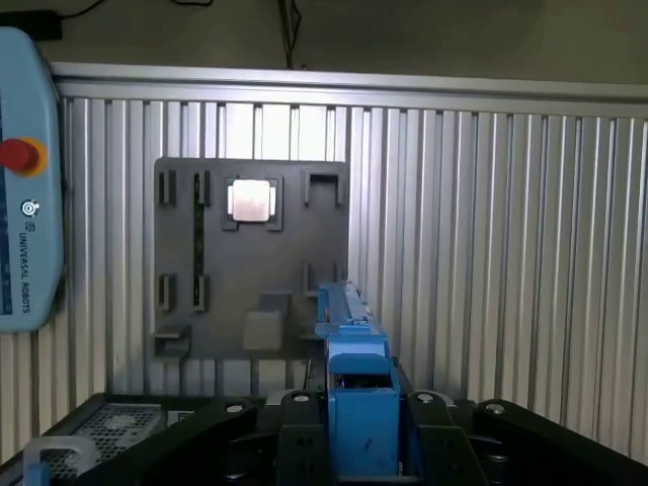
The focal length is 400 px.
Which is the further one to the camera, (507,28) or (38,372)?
(507,28)

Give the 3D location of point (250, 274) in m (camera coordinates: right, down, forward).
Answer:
(-0.078, 0.029, 0.429)

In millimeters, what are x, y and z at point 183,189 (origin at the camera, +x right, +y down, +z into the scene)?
(-148, -61, 420)

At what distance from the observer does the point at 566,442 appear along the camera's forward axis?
0.085 metres

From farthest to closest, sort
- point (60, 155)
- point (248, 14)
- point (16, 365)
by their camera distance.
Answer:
point (248, 14)
point (16, 365)
point (60, 155)

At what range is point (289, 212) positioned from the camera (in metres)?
0.426

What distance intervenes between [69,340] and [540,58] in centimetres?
146.9

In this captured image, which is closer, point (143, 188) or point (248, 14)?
point (143, 188)

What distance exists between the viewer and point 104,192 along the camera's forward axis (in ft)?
1.384

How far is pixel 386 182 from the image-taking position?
1.435 ft

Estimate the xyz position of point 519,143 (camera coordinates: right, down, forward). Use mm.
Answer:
(219, -116, 441)

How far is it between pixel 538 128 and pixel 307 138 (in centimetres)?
25.8

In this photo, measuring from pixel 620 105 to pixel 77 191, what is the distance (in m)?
0.606

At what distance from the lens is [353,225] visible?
43.6 cm

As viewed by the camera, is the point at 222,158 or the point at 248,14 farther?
the point at 248,14

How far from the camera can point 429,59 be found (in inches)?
49.09

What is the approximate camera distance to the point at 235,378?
17.29 inches

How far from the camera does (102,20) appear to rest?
1.204 metres

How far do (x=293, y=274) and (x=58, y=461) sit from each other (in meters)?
0.255

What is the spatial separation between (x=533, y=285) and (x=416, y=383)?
0.564 feet

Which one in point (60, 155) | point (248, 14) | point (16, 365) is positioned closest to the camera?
point (60, 155)

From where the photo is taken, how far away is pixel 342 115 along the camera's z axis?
0.430m

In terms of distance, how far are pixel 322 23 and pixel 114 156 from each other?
1.029 meters
